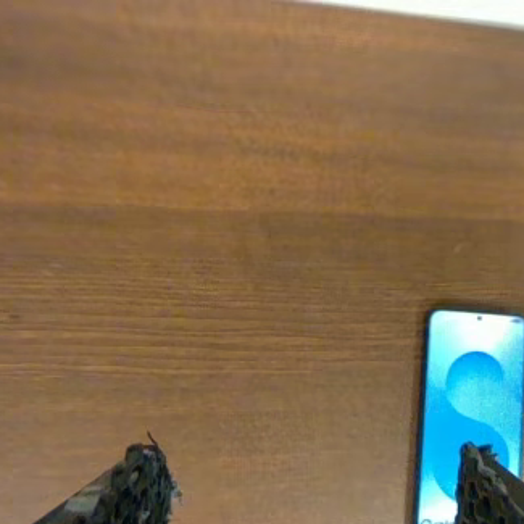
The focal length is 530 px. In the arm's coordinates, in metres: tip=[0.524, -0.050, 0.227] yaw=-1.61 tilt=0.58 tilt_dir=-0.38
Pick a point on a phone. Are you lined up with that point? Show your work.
Phone: pixel (474, 361)
Going straight down, the gripper lands at: (239, 375)
Error right in the picture: about 0.159 m
Error up in the picture: about 0.008 m
Picture right, in the arm's axes = (cos(yaw), sin(yaw)) = (cos(-1.61), sin(-1.61)) = (-0.039, -0.999)
Picture up, in the arm's axes = (-sin(yaw), cos(yaw)) = (0.999, -0.039)
Move = error right * picture right + error up * picture up = 0.159 * (-0.039, -0.999) + 0.008 * (0.999, -0.039) = (0.002, -0.159) m
Goal = tip + move = (0.524, -0.050) + (0.002, -0.159) = (0.526, -0.209) m
Length of the move = sqrt(0.002^2 + (-0.159)^2) = 0.159 m
Lined up (within 0.02 m)? 0.159 >= 0.02, so no
